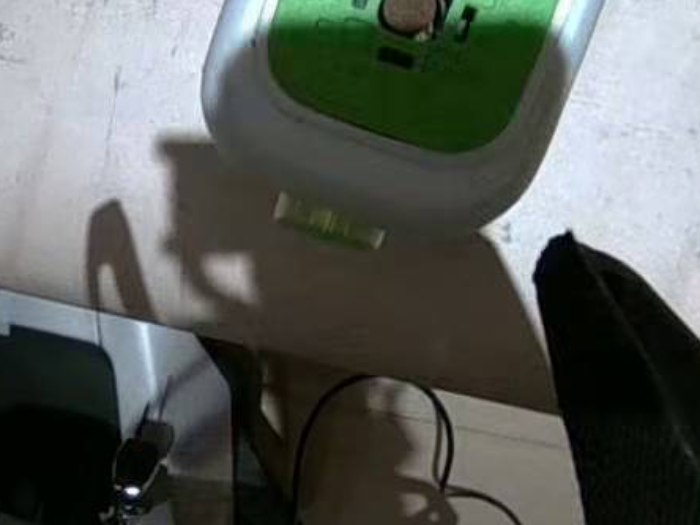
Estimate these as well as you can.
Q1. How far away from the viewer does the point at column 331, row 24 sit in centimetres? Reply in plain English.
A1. Approximately 14.3 cm.

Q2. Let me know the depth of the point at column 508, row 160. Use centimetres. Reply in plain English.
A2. Somewhere near 14.7 cm.

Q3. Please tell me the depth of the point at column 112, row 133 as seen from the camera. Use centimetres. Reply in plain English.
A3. It's 22.8 cm away.

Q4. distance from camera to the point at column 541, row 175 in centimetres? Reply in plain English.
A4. Roughly 23.2 cm from the viewpoint.

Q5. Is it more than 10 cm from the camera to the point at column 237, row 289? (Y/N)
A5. Y

